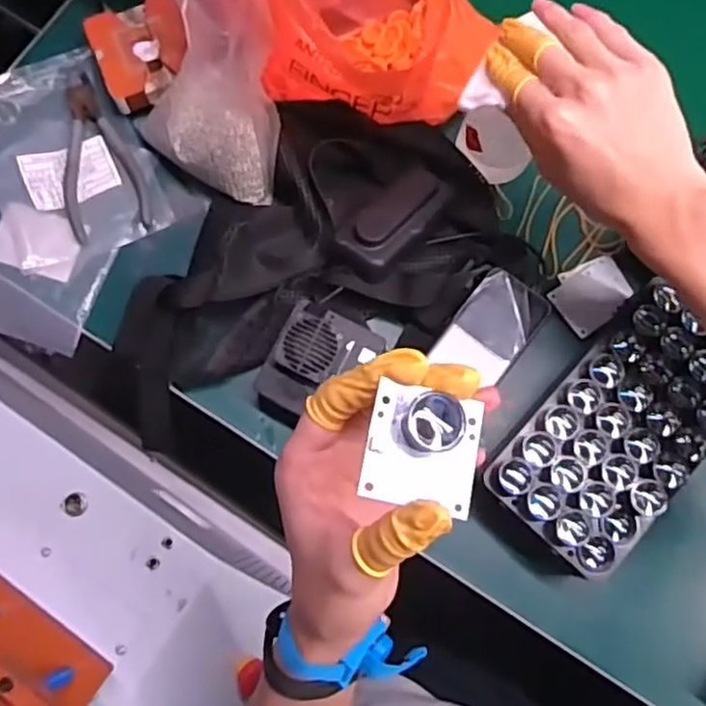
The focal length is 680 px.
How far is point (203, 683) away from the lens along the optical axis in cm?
49.3

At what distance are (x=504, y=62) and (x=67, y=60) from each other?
1.210 ft

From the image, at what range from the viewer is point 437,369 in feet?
0.891

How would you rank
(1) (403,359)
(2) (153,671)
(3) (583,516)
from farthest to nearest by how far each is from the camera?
1. (2) (153,671)
2. (3) (583,516)
3. (1) (403,359)

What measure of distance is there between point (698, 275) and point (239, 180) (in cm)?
32.5

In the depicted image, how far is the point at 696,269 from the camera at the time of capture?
1.230 feet

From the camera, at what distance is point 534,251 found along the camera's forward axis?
21.08 inches

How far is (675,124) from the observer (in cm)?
38.1

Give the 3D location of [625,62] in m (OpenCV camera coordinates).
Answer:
(0.153, -0.163, 0.380)

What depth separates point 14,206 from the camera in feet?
1.749

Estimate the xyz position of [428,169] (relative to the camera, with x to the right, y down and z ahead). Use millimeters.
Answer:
(61, -147, 543)

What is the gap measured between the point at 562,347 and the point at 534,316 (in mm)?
63

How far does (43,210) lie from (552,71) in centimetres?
38.4

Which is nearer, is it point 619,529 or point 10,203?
point 619,529

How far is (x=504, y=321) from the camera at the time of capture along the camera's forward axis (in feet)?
1.545

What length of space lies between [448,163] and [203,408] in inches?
10.78

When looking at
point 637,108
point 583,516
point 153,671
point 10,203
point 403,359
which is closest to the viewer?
point 403,359

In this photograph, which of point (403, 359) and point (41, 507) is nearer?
point (403, 359)

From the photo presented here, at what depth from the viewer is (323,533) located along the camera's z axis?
0.290m

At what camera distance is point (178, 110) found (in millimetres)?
500

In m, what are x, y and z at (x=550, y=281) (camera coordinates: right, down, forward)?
(0.154, -0.056, 0.531)

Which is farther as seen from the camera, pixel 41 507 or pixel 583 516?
pixel 41 507

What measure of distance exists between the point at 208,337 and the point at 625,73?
0.325 metres
